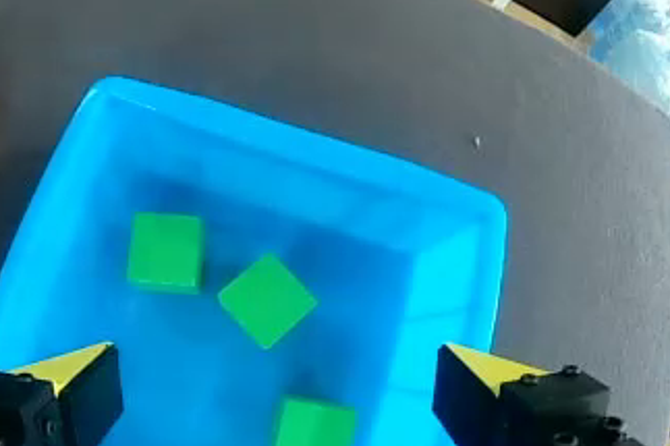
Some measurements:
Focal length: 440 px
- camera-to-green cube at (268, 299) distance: 16.8 cm
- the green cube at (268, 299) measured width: 2.9 cm
